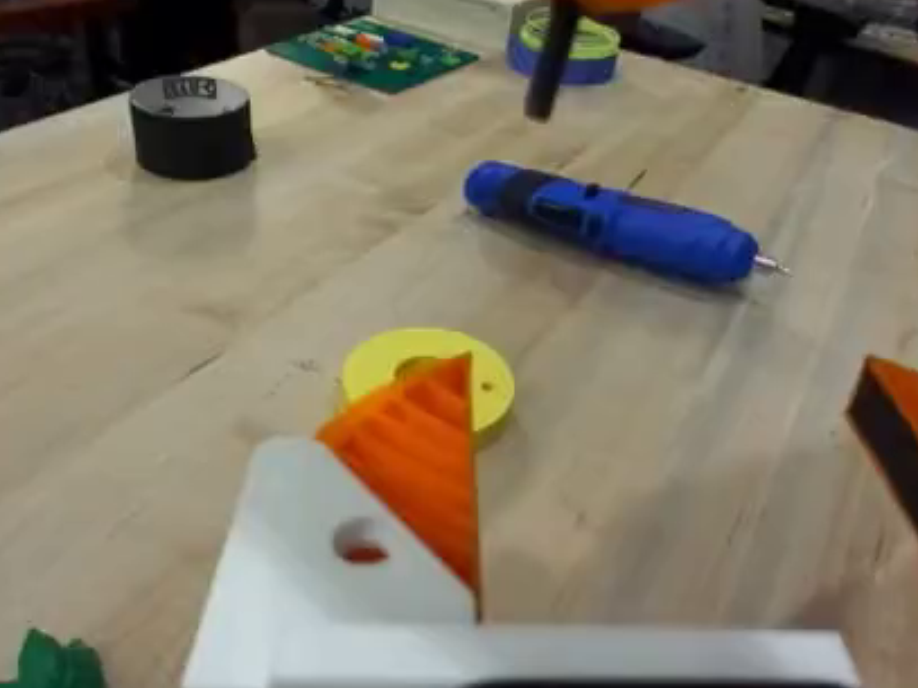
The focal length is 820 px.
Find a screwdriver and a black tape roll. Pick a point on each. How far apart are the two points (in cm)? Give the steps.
Screwdriver: pixel (675, 240), depth ≈ 54.1 cm
Black tape roll: pixel (190, 109), depth ≈ 59.3 cm
Difference across the image ≈ 35.2 cm
Depth difference = 59.3 − 54.1 = 5.2 cm
Straight-line distance = √(difference across the image² + depth difference²) = √(35.2² + 5.2²) = 35.6 cm
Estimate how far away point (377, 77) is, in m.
0.81
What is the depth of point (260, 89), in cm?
76.2
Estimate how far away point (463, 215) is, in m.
0.60
